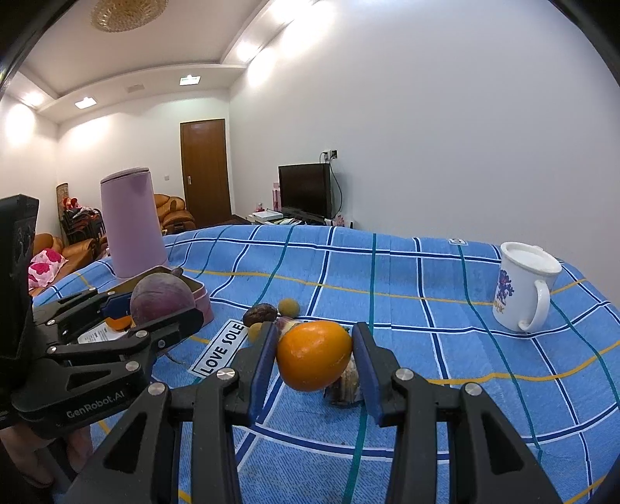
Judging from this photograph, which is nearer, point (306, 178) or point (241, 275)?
point (241, 275)

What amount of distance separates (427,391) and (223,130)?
4810mm

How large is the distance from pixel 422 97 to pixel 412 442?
1540 millimetres

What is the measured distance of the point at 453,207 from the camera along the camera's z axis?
111.1 cm

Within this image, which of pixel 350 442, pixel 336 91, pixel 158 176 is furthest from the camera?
pixel 158 176

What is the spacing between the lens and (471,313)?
0.878ft

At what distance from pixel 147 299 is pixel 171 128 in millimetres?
4626

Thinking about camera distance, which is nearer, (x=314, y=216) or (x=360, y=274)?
(x=360, y=274)

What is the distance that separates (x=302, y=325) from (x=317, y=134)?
2.11 m

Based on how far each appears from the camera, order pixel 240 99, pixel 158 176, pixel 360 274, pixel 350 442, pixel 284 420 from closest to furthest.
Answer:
pixel 350 442 < pixel 284 420 < pixel 360 274 < pixel 240 99 < pixel 158 176

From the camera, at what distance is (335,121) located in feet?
5.37

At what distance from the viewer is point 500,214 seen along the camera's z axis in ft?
2.92

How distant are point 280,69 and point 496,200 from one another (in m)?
2.55

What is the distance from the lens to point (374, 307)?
0.30 meters

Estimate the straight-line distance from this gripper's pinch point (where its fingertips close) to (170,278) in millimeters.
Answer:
102

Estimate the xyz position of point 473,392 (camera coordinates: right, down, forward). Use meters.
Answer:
(0.055, 0.043, 0.060)

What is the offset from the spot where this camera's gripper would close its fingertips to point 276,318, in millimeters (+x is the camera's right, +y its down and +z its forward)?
(-39, 16, 112)

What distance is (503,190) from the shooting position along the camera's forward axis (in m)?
0.84

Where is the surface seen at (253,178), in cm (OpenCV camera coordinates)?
(-87.1, -128.7, 321.0)

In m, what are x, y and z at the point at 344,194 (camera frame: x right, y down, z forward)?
(0.244, -0.575, 1.810)

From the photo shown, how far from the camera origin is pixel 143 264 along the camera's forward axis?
0.40m

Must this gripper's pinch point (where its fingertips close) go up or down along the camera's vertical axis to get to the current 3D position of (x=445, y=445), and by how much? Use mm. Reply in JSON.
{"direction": "down", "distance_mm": 96}

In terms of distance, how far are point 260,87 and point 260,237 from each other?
310.9cm

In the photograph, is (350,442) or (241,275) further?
(241,275)

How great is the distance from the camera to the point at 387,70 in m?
1.10

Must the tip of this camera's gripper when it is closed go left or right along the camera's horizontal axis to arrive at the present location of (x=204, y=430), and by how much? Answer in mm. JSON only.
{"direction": "left", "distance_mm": 31}

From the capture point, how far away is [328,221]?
1.75 m
